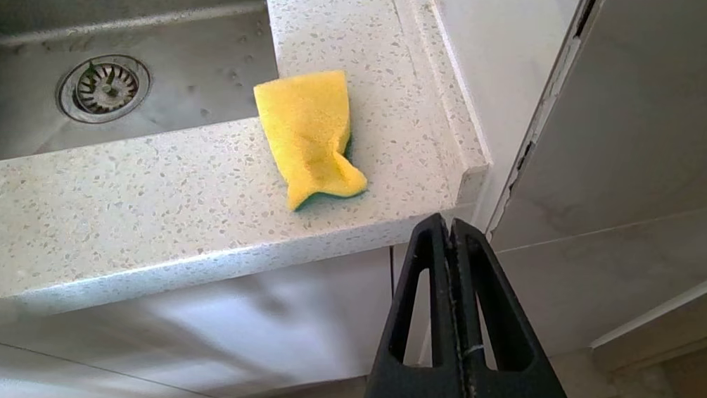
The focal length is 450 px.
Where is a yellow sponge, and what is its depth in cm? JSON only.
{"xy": [311, 129], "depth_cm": 27.5}
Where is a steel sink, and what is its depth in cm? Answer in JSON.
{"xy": [10, 115], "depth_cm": 58.6}
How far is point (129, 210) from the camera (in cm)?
26.7
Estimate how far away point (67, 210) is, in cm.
26.7
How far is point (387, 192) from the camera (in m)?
0.270
